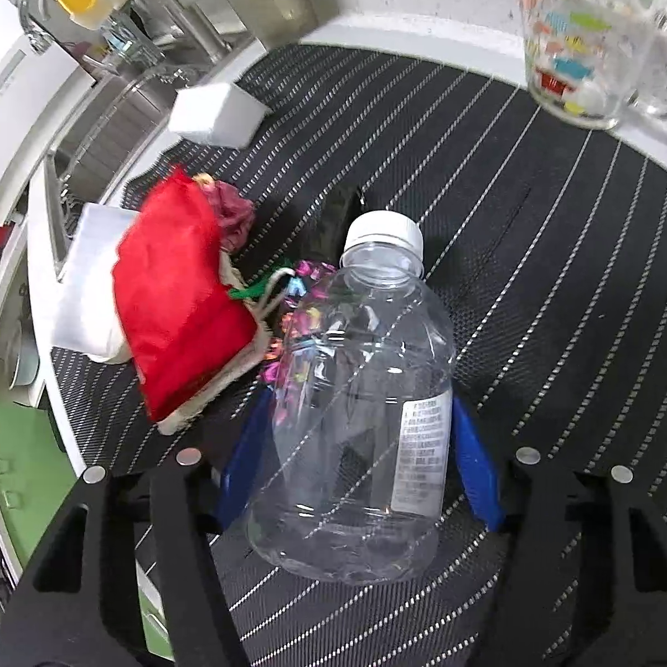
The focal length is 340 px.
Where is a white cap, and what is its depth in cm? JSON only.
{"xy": [381, 226], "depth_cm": 12.9}
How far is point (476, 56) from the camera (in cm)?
19.6
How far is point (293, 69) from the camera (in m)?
0.253
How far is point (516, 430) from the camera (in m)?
0.127
